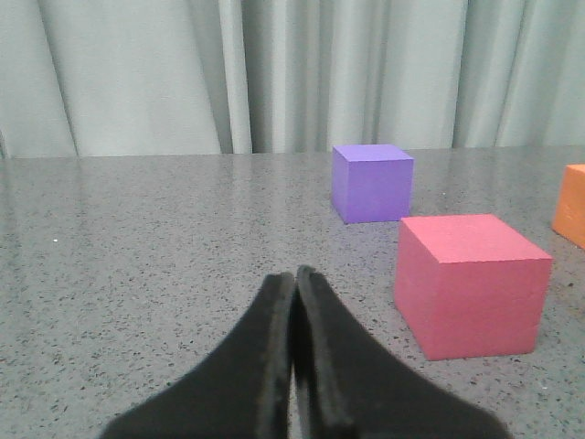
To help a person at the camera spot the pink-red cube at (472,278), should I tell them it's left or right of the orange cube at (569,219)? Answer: left
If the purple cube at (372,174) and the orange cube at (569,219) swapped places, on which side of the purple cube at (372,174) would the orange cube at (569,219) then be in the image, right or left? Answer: left
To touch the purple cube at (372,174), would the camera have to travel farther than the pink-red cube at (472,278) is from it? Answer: yes
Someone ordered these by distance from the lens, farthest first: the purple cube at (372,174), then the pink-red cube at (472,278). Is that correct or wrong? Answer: correct
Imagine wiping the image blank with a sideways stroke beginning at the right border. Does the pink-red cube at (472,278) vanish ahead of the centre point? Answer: yes
